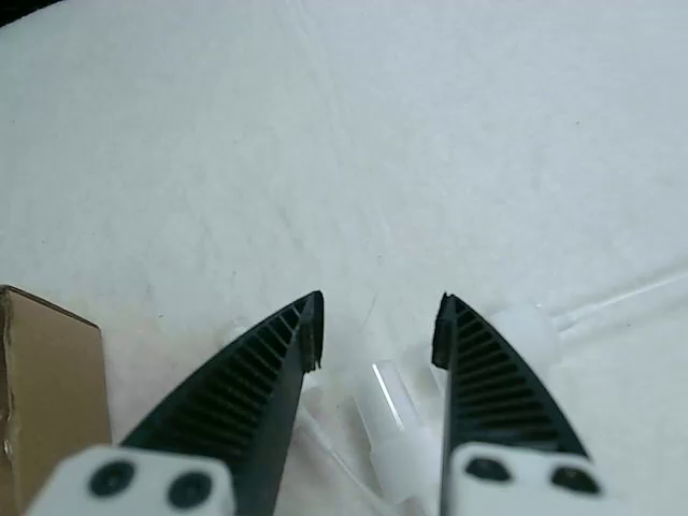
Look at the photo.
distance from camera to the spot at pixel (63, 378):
6.8 inches
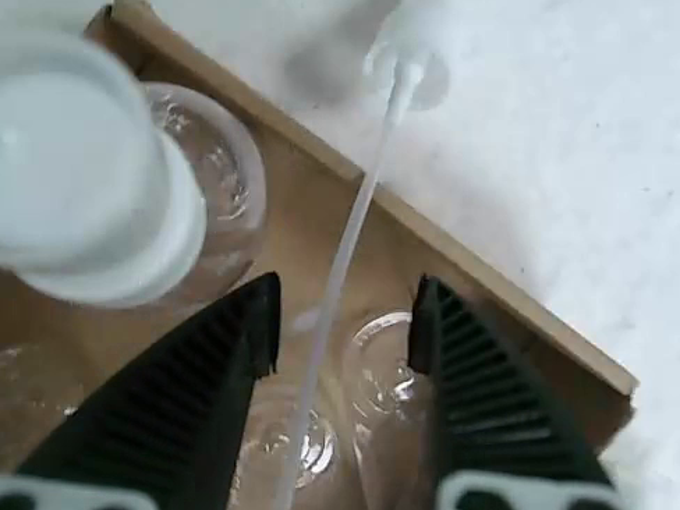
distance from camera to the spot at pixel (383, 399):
8.2 inches
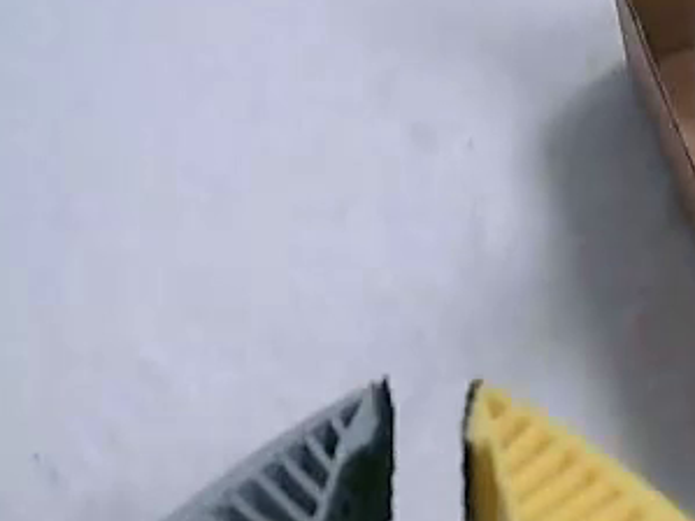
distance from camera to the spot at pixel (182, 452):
12.9 inches
